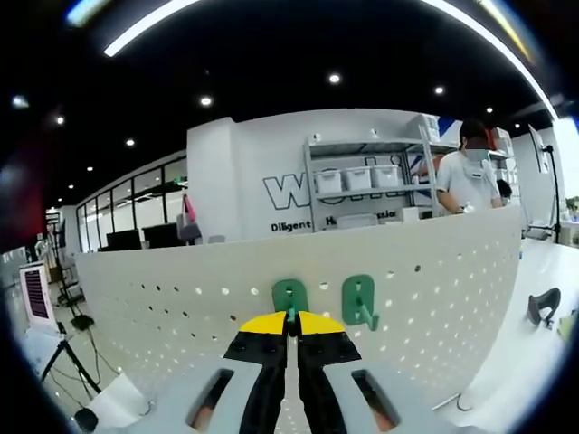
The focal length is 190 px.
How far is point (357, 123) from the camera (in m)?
2.429
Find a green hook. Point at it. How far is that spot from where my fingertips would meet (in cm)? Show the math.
Where the fingertips would meet: pixel (308, 301), depth ~ 12.8 cm
Green hook: pixel (289, 297), depth ~ 13.0 cm
Forward = object depth - fingertip depth = 13.0 - 12.8 = 0.2 cm
Right of the fingertips ~ -1.3 cm
Down from the fingertips ~ -0.2 cm
Straight-line distance = sqrt(forward**2 + right**2 + down**2) = sqrt(0.2**2 + (-1.3)**2 + (-0.2)**2) = 1.3 cm
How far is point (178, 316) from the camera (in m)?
0.145
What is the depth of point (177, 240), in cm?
290.2
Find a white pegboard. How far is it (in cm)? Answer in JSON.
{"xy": [180, 307], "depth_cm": 14.4}
